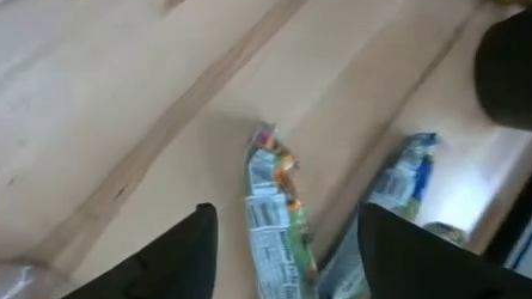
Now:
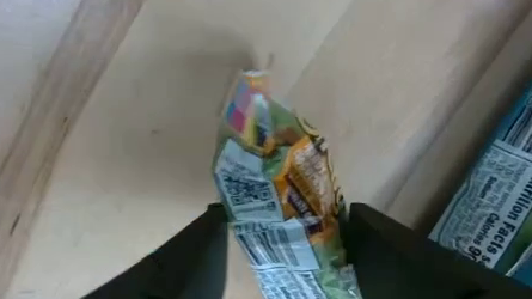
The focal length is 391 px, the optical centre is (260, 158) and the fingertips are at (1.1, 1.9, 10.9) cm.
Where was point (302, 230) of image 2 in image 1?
[285, 202]
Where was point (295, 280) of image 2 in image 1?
[275, 239]
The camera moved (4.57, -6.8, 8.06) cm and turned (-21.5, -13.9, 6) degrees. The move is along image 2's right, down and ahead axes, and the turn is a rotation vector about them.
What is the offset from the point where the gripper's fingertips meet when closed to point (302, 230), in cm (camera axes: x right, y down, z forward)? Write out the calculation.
In image 1: (285, 202)
Lens distortion: small
Without the rotation = (285, 202) rotated by (21.5, 13.9, -6) degrees = (384, 42)
Parallax in y = 42 - 230 = -188 px
Pixels from centre = 42 - 158 = -116 px
Depth = (focal length * move down - pixels from centre * move ahead) / parallax = (391 * (-6.8) - (-116) * 8.06) / (-188) = (-2658.8 - (-934.96)) / (-188) = -1723.84 / (-188) = 9.2 cm
Right of the camera = (x - centre x) * depth / focal length = (302 - 260) * 9.2 / 391 = 1.0 cm
Down from the camera = (y - centre y) * depth / focal length = (230 - 158) * 9.2 / 391 = 1.7 cm
Offset = (right, down, depth) - fingertips = (1.0, 1.7, 9.2) - (1.1, 1.9, 10.9) = (-0.1, -0.2, -1.7) cm
Between the fingers? yes
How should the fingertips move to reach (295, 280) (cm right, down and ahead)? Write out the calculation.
In image 1: (275, 239)
Lens distortion: small
Without the rotation = (275, 239) rotated by (21.5, 13.9, -6) degrees = (374, 83)
Parallax in y = 83 - 280 = -197 px
Pixels from centre = 83 - 158 = -75 px
Depth = (focal length * move down - pixels from centre * move ahead) / parallax = (391 * (-6.8) - (-75) * 8.06) / (-197) = (-2658.8 - (-604.5)) / (-197) = -2054.3 / (-197) = 10.4 cm
Right of the camera = (x - centre x) * depth / focal length = (295 - 260) * 10.4 / 391 = 0.9 cm
Down from the camera = (y - centre y) * depth / focal length = (280 - 158) * 10.4 / 391 = 3.2 cm
Offset = (right, down, depth) - fingertips = (0.9, 3.2, 10.4) - (1.1, 1.9, 10.9) = (-0.2, 1.3, -0.5) cm
Between the fingers? maybe
